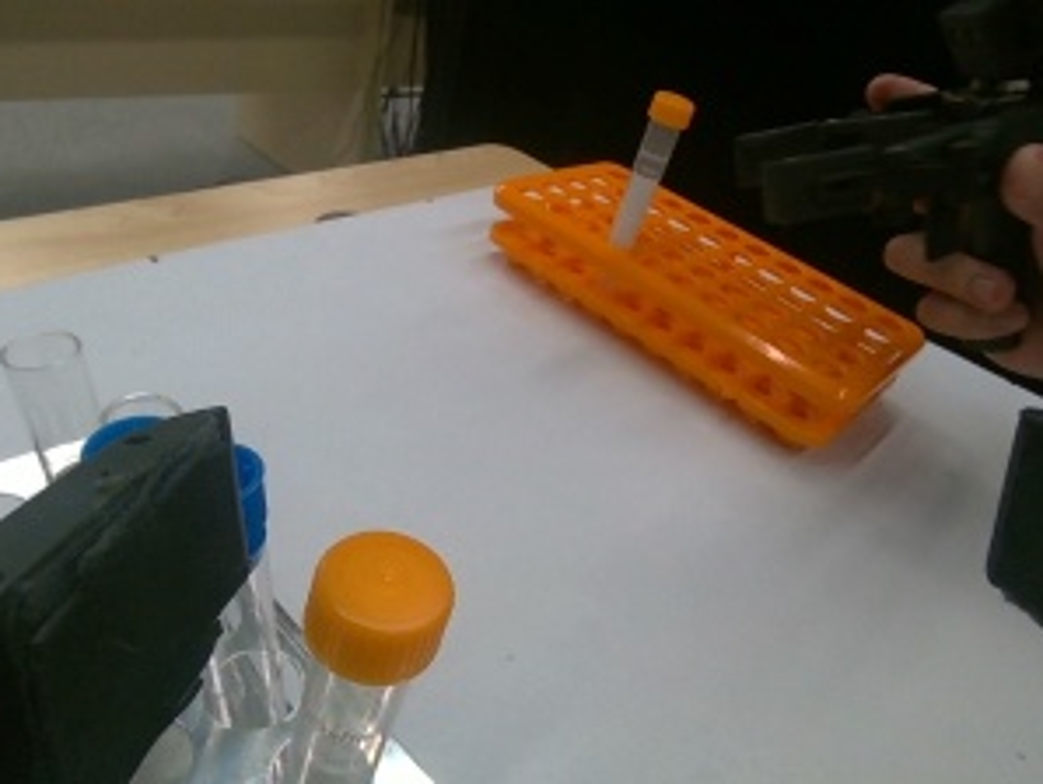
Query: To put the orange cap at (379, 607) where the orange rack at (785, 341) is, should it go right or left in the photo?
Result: right
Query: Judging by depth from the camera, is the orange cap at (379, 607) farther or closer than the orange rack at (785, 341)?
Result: closer
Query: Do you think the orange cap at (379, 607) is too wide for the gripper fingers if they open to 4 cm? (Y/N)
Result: N
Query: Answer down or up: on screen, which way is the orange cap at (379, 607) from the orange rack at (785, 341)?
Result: down
